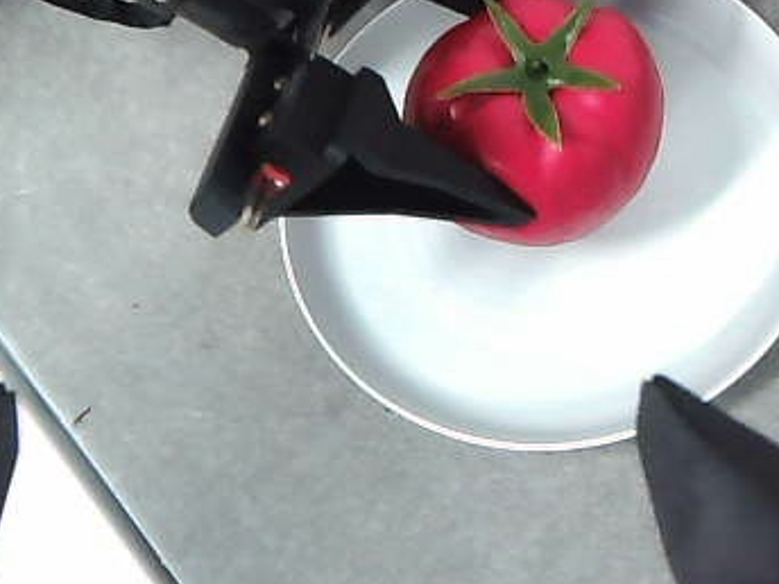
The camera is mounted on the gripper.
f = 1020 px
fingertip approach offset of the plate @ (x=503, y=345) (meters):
0.198
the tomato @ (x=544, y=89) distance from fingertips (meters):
0.183
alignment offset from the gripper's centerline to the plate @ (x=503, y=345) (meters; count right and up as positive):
0.059, -0.110
